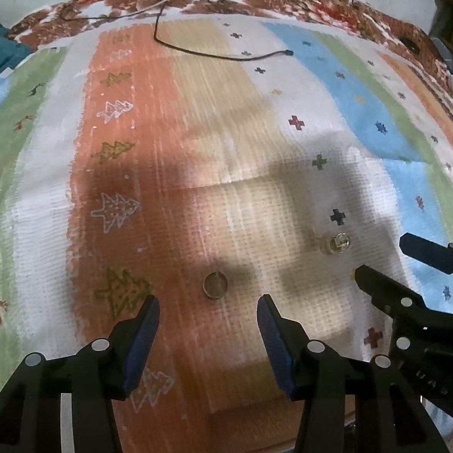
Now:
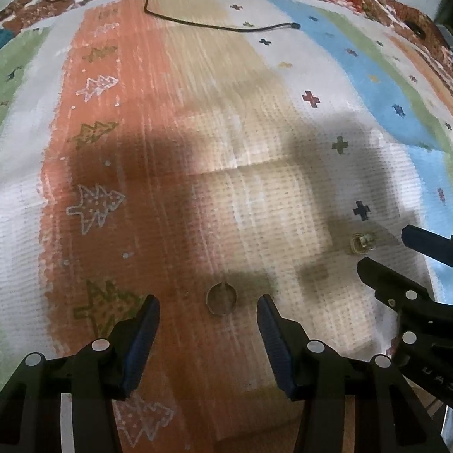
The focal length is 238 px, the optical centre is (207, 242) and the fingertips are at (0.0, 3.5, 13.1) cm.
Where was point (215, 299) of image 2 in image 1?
[210, 285]
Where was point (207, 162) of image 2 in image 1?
[207, 177]
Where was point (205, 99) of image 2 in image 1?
[206, 125]
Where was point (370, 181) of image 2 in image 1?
[346, 191]
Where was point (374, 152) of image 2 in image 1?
[351, 167]
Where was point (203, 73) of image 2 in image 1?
[205, 101]
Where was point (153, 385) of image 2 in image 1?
[157, 355]
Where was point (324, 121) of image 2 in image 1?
[306, 142]
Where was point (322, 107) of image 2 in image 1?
[306, 129]
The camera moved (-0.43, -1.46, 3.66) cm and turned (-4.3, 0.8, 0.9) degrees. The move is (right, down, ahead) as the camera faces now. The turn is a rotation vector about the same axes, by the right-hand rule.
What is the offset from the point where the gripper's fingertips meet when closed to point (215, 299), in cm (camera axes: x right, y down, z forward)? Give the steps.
Match in image 1: (210, 285)
Lens distortion: small
With the camera's turn undone = (210, 285) rotated by (4.3, -0.8, -0.9) degrees = (207, 267)
Parallax in y = 267 − 299 = -32 px
Pixels from centre = 267 − 242 = 25 px
Depth = (focal length × move down − pixels from centre × move ahead) / parallax = (238 × (-1.46) − 25 × 3.66) / (-32) = (-347.48 − 91.5) / (-32) = -438.98 / (-32) = 13.7 cm
Right of the camera = (x − centre x) × depth / focal length = (215 − 207) × 13.7 / 238 = 0.5 cm
Down from the camera = (y − centre y) × depth / focal length = (299 − 242) × 13.7 / 238 = 3.3 cm
Offset = (right, down, depth) − fingertips = (0.5, 3.3, 13.7) − (0.0, 3.5, 13.1) = (0.5, -0.2, 0.6) cm
Between the fingers? maybe
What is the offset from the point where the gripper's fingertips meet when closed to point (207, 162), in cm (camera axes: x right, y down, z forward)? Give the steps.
Match in image 1: (207, 177)
Lens distortion: small
With the camera's turn undone = (207, 177) rotated by (4.3, -0.8, -0.9) degrees = (202, 157)
Parallax in x = 202 − 207 = -5 px, too small to triangulate
Depth ≈ 15.6 cm
Right of the camera ≈ 0.0 cm
Down from the camera ≈ -5.5 cm
Offset = (right, down, depth) − fingertips = (0.0, -5.5, 15.6) − (0.0, 3.5, 13.1) = (0.0, -9.0, 2.5) cm
Between the fingers? no
